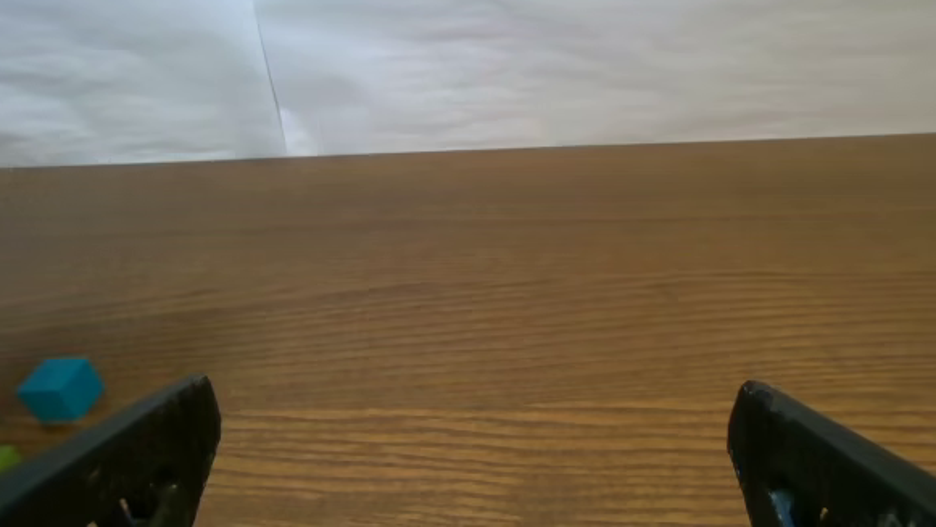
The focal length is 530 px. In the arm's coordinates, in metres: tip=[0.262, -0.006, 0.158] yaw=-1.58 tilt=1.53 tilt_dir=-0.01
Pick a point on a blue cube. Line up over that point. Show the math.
Blue cube: pixel (62, 385)
Where the gripper would land: below the image
Offset right in the image ~ -0.250 m
Offset up in the image ~ 0.148 m
Image right, in the arm's axes = (cos(yaw), sin(yaw)) = (cos(-1.58), sin(-1.58)) = (-0.009, -1.000)
Image up, in the arm's axes = (-sin(yaw), cos(yaw)) = (1.000, -0.009)
Move = offset right * image right + offset up * image up = -0.250 * (-0.009, -1.000) + 0.148 * (1.000, -0.009) = (0.150, 0.249) m
Target = tip + move = (0.262, -0.006) + (0.150, 0.249) = (0.412, 0.243) m
Distance to move = sqrt(0.150**2 + 0.249**2) = 0.291 m
Already lined up (within 0.02 m)? 0.291 >= 0.02, so no
